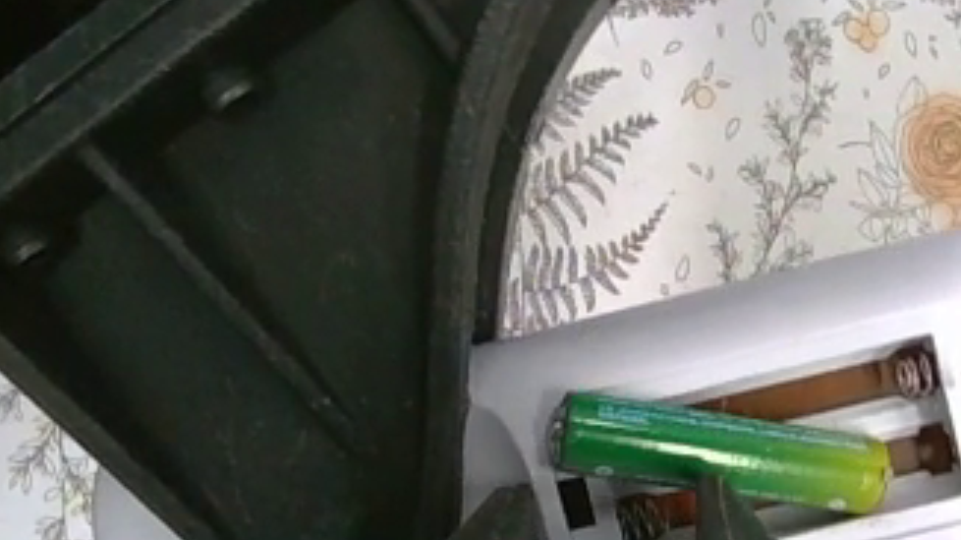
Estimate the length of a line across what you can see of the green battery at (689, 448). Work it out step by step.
Physical span ≈ 4.4 cm
Opposite edges: (554, 429), (892, 477)
Span in pixels = √((892 - 554)² + (477 - 429)²) = 341 px
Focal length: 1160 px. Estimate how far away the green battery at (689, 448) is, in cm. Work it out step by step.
Depth = focal length · physical span / span in pixels = 1160 · 4.4 / 341 = 15.0 cm
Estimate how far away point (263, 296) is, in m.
0.138
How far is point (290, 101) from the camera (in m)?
0.135
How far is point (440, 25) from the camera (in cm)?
13.0
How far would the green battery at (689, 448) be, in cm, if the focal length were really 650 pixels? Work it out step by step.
Depth = focal length · physical span / span in pixels = 650 · 4.4 / 341 = 8.4 cm
